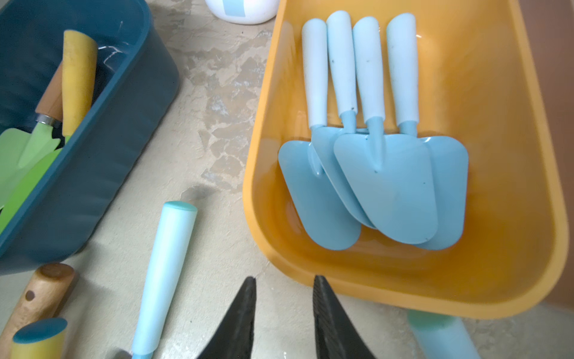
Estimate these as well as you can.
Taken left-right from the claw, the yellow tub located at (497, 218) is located 5 inches right.
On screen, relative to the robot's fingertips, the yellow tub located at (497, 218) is higher.
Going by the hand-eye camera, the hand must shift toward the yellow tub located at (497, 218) up.
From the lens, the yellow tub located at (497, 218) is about 5 inches away.
